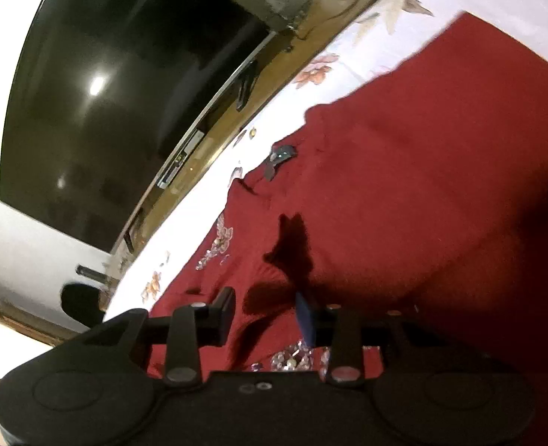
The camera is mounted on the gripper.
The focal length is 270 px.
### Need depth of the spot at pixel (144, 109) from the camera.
0.720 m

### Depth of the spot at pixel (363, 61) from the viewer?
0.231 m

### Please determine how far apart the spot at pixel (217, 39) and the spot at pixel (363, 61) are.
0.555 m

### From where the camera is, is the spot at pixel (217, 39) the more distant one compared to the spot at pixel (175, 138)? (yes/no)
no

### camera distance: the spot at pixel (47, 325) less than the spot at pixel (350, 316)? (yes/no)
no

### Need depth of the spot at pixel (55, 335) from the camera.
1.963 m

